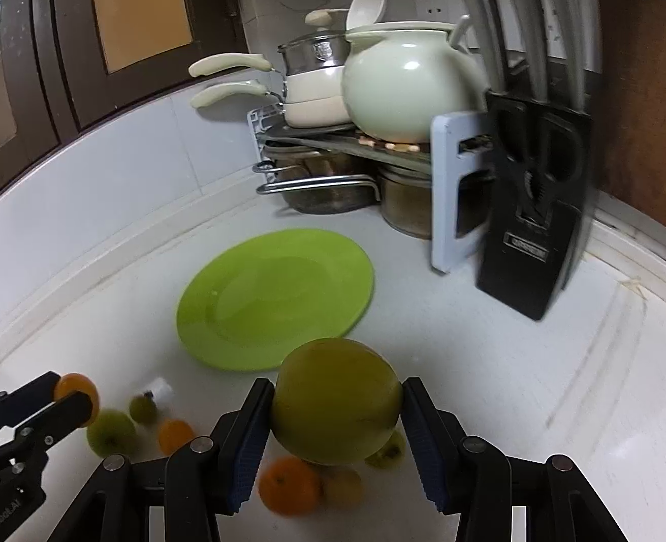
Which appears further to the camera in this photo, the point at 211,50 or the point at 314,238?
the point at 211,50

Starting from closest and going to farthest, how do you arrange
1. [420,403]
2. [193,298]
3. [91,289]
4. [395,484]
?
[420,403]
[395,484]
[193,298]
[91,289]

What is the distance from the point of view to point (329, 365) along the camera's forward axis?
101mm

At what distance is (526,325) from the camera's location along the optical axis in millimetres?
256

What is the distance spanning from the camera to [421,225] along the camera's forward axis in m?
0.38

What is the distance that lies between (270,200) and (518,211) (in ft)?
1.46

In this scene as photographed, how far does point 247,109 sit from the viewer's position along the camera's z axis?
511 mm

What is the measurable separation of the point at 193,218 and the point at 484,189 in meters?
0.48

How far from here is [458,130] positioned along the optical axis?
0.765ft

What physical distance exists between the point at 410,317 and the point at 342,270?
0.10 metres

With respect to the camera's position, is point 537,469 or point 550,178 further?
point 550,178

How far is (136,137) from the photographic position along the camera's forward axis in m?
0.42

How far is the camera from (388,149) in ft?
0.99

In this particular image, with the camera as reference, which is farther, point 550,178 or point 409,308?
point 409,308

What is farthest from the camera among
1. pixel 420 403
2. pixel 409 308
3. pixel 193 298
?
pixel 193 298

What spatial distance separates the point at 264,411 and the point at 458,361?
0.20 meters

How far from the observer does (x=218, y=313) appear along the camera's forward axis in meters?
0.33

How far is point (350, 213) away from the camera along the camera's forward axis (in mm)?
476

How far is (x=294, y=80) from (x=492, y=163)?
0.29m

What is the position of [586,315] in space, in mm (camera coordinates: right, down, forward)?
(265, 40, 246)

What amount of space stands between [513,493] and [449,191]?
0.25 metres

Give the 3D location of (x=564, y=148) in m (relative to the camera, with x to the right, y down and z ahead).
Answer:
(0.149, -0.084, 0.152)

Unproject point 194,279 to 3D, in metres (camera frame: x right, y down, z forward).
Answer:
(-0.173, 0.009, 0.366)
